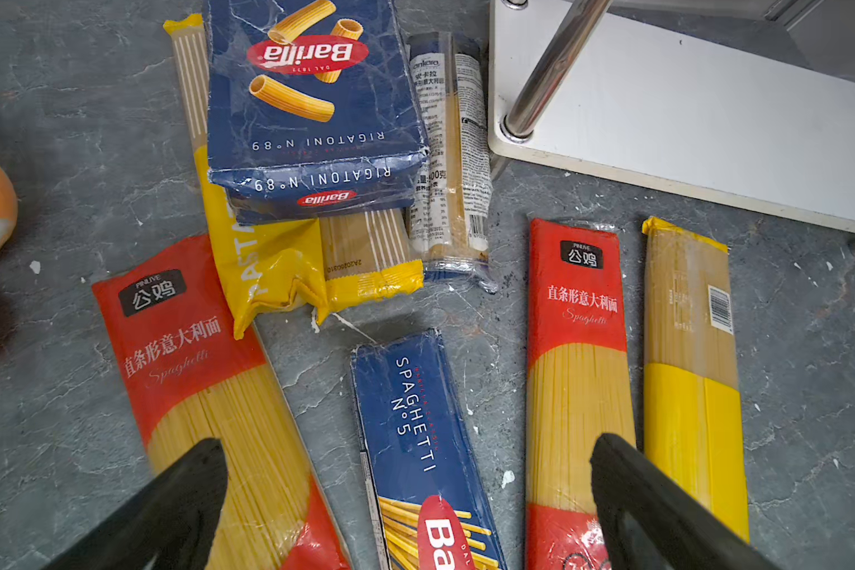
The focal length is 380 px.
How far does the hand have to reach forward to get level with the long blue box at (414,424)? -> Roughly 0.11 meters ahead of the tips.
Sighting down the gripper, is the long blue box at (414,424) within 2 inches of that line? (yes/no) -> no
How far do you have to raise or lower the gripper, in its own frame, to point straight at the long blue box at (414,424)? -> It's 0.12 meters down in the gripper's frame.
